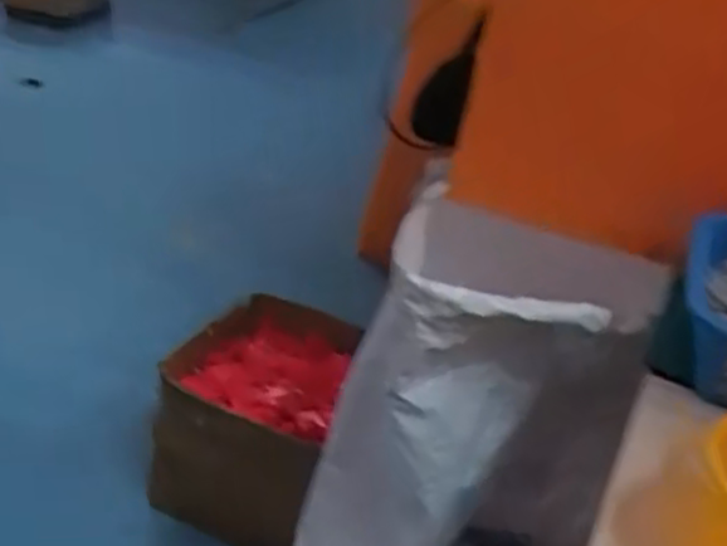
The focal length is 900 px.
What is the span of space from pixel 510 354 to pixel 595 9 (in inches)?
23.78

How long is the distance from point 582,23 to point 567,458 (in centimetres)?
62.3

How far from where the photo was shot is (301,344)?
1.432 m

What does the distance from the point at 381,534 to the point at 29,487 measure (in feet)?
3.183

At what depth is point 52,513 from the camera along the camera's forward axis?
1.667m

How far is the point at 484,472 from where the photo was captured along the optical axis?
2.999 ft

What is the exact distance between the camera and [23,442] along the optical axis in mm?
1680

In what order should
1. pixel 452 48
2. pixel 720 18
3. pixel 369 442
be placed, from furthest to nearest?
pixel 452 48
pixel 720 18
pixel 369 442

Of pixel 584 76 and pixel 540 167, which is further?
pixel 540 167

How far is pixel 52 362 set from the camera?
1.759 m

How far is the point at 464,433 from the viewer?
0.887m

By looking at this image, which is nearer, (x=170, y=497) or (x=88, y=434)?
(x=170, y=497)

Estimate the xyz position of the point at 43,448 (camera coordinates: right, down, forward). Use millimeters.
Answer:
(-631, 344, 1677)

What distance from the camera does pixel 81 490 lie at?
1650 millimetres

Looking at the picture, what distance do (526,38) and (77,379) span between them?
104.2 centimetres

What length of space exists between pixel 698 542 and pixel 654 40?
0.952 metres

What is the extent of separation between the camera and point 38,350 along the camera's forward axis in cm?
179.0

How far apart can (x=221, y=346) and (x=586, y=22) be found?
26.63 inches

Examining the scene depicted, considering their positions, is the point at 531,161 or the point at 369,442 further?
the point at 531,161

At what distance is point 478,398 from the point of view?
87.1cm

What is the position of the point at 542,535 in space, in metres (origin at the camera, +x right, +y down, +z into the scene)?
(0.187, 0.277, 0.938)

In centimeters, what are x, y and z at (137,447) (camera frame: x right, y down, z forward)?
(-41.9, 32.4, 160.3)

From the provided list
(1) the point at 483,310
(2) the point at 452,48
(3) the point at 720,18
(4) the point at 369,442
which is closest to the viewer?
(1) the point at 483,310
